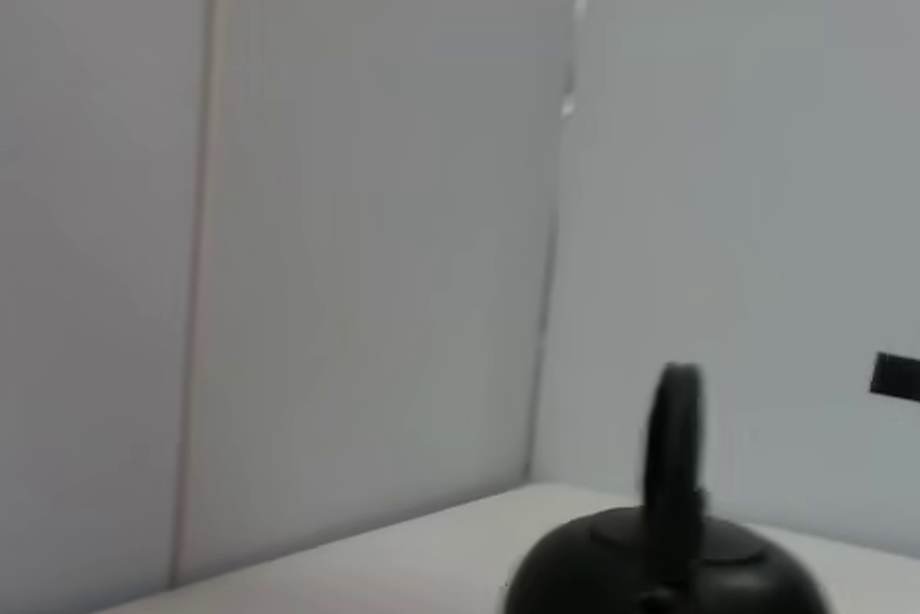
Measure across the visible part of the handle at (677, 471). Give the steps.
True span ≈ 1.9 cm
Endpoints: (644, 471), (697, 471)
Apparent span = 697 − 644 = 53 px
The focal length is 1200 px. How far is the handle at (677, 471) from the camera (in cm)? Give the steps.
Depth = focal length × true span ÷ apparent span = 1200 × 1.9 ÷ 53 = 43.0 cm
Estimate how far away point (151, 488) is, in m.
0.617
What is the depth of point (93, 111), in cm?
54.4
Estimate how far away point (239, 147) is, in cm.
62.9
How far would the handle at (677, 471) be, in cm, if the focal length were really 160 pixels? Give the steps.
Depth = focal length × true span ÷ apparent span = 160 × 1.9 ÷ 53 = 5.7 cm
